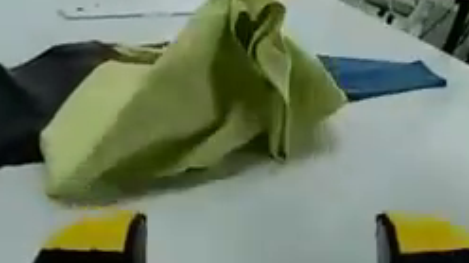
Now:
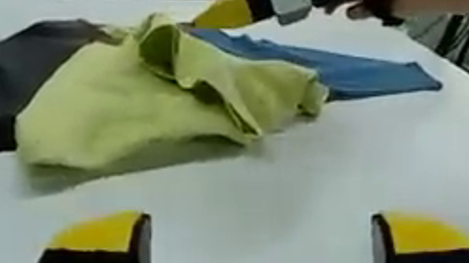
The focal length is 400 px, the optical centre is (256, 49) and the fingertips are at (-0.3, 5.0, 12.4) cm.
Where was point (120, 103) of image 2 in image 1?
[138, 115]
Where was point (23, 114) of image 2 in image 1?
[47, 129]
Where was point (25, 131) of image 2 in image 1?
[49, 145]
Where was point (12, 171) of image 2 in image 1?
[38, 183]
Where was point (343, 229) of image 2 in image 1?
[352, 235]
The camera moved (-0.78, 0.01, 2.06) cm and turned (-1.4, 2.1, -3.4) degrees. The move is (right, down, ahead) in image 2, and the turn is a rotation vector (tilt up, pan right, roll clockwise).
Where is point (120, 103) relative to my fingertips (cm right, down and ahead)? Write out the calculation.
Same point in image 1: (138, 115)
Lens distortion: small
Corrected for the turn = (138, 115) rotated by (1.4, -2.1, 3.4) degrees = (119, 98)
Parallax in y = 98 − 103 = -5 px, too small to triangulate
Depth by eye ≈ 32.0 cm
Right of the camera ≈ -11.5 cm
Down from the camera ≈ 4.5 cm
Offset = (right, down, depth) − fingertips = (-11.5, 4.5, 32.0) − (-0.3, 5.0, 12.4) = (-11.2, -0.5, 19.6) cm
If I closed now, would that point be between the fingertips? no
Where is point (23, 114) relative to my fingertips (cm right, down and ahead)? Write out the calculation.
Same point in image 1: (47, 129)
Lens distortion: too large to triangulate
Depth by eye ≈ 25.7 cm
Right of the camera ≈ -17.2 cm
Down from the camera ≈ 4.8 cm
Offset = (right, down, depth) − fingertips = (-17.2, 4.8, 25.7) − (-0.3, 5.0, 12.4) = (-16.9, -0.2, 13.3) cm
If I closed now, would that point be between the fingertips? no
